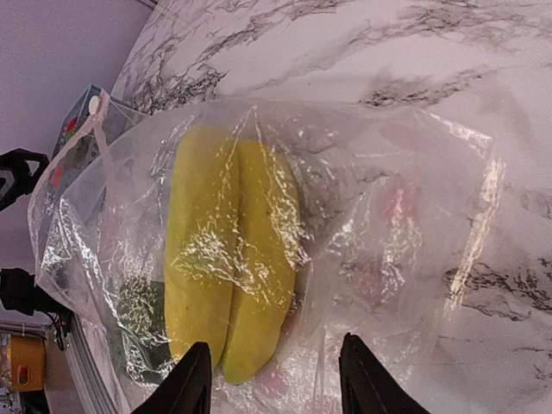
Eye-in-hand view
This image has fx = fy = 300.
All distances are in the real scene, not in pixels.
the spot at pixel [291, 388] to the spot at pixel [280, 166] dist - 13cm
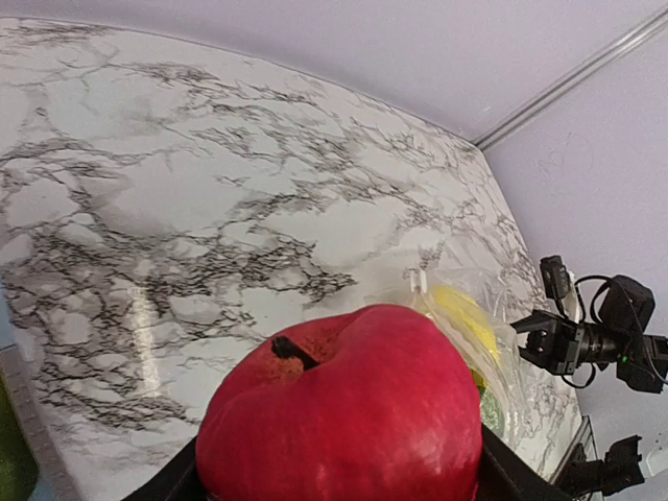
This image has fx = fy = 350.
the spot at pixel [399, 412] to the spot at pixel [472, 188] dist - 66cm
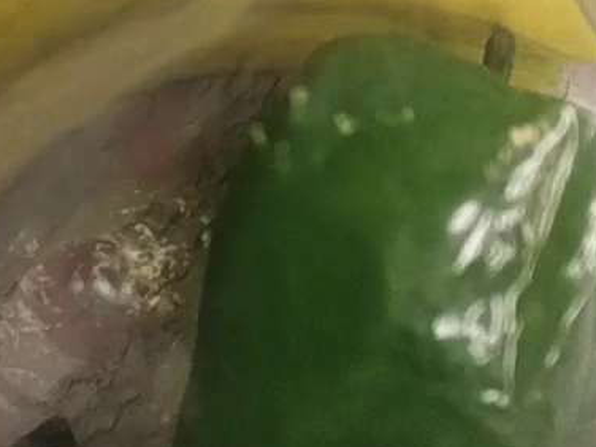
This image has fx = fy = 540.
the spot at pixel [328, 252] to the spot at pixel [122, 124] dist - 6cm
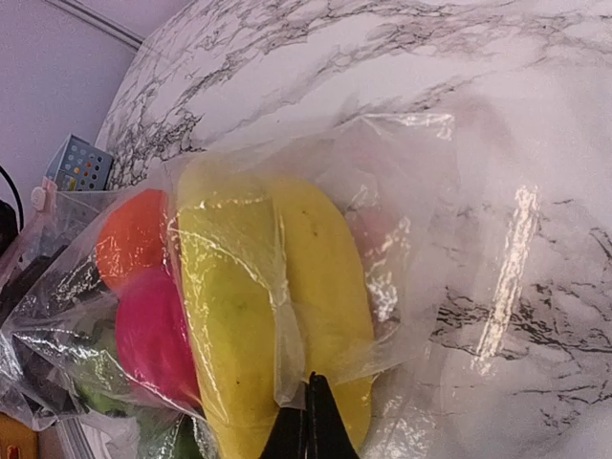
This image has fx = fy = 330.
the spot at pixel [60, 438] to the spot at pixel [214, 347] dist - 62cm
